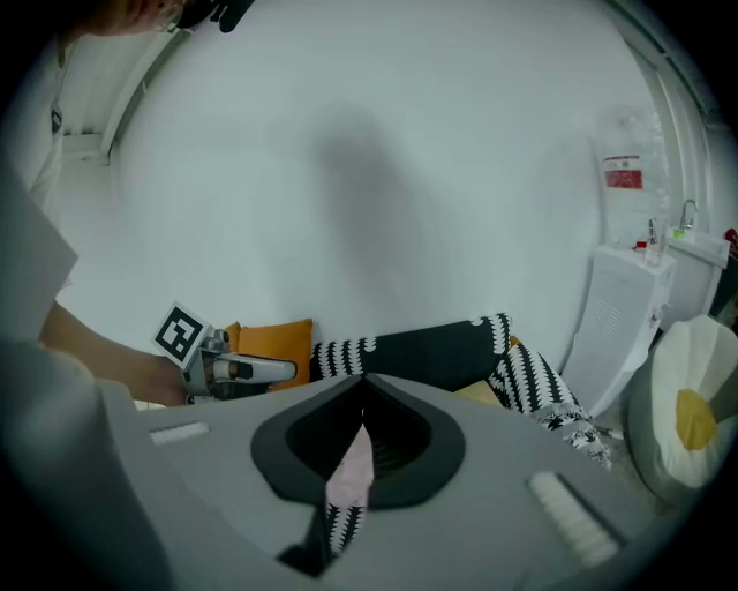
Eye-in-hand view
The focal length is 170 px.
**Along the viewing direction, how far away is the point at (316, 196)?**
The depth is 56.5 centimeters.

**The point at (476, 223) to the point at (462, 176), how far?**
The distance is about 17.0 centimeters.

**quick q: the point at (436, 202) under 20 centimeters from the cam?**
no

